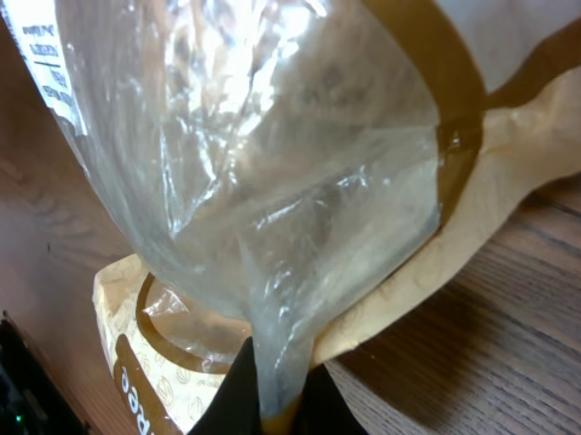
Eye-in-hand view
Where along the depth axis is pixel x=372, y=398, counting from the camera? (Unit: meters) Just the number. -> 0.165
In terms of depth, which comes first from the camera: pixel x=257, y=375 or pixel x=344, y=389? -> pixel x=257, y=375
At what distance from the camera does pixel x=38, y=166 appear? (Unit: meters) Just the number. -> 0.349
